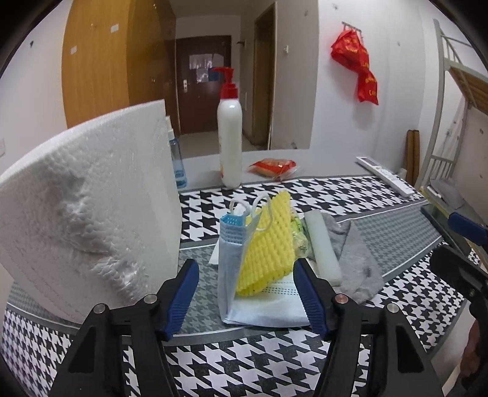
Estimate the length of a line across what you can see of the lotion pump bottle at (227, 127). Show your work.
Actual size ≈ 3.6 cm
Edge pixels: (217, 128), (242, 126)
Apparent size = √((242 - 217)² + (128 - 126)²) = 25 px
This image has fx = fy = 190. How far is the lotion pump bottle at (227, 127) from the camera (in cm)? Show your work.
Depth = focal length × actual size / apparent size = 190 × 3.6 / 25 = 27.4 cm
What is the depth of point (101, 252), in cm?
6.6
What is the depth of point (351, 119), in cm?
119.7
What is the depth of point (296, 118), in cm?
140.2
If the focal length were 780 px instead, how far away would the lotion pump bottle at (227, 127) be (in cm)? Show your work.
Depth = focal length × actual size / apparent size = 780 × 3.6 / 25 = 112.3 cm
